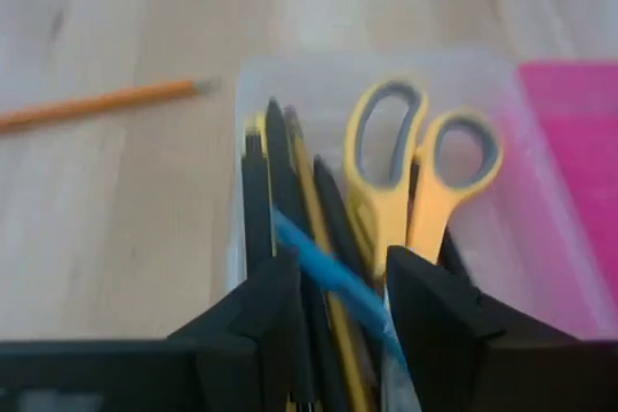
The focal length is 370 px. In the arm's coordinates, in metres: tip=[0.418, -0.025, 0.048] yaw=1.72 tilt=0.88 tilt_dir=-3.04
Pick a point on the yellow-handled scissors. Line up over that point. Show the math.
Yellow-handled scissors: at (422, 172)
Going straight down, the gripper lands at: (334, 303)
Error right in the image ≈ 0.040 m
Error up in the image ≈ 0.059 m
Image right, in the arm's axes = (cos(yaw), sin(yaw)) = (cos(1.72), sin(1.72)) = (-0.149, 0.989)
Image up, in the arm's axes = (-sin(yaw), cos(yaw)) = (-0.989, -0.149)
Move = error right × image right + error up × image up = 0.040 × (-0.149, 0.989) + 0.059 × (-0.989, -0.149) = (-0.064, 0.031) m
New position = tip + move = (0.418, -0.025) + (-0.064, 0.031) = (0.354, 0.006) m
Length of the move = √((-0.064)² + 0.031²) = 0.071 m
Already lined up (within 0.02 m)? 0.071 ≥ 0.02, so no
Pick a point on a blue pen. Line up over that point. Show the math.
Blue pen: at (319, 263)
Going straight down, the gripper lands at: (334, 303)
Error right in the image ≈ -0.006 m
Error up in the image ≈ 0.014 m
Image right, in the arm's axes = (cos(yaw), sin(yaw)) = (cos(1.72), sin(1.72)) = (-0.149, 0.989)
Image up, in the arm's axes = (-sin(yaw), cos(yaw)) = (-0.989, -0.149)
Move = error right × image right + error up × image up = -0.006 × (-0.149, 0.989) + 0.014 × (-0.989, -0.149) = (-0.013, -0.008) m
New position = tip + move = (0.418, -0.025) + (-0.013, -0.008) = (0.405, -0.033) m
Length of the move = √((-0.013)² + (-0.008)²) = 0.015 m
Already lined up (within 0.02 m)? 0.015 < 0.02, so yes
